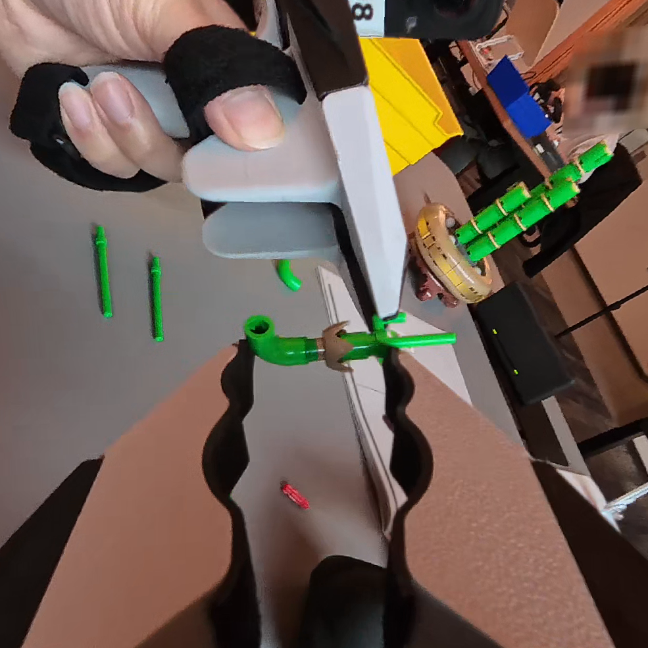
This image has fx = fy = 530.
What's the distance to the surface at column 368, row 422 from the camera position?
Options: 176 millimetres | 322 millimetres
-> 322 millimetres
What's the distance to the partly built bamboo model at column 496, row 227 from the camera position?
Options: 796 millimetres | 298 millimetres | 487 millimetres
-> 487 millimetres
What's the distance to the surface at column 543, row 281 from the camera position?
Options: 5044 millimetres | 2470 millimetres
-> 5044 millimetres
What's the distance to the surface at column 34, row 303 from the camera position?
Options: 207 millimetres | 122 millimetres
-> 207 millimetres
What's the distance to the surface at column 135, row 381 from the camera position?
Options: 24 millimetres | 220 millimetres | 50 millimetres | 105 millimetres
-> 220 millimetres
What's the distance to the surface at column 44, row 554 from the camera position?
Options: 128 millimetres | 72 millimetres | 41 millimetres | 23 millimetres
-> 72 millimetres
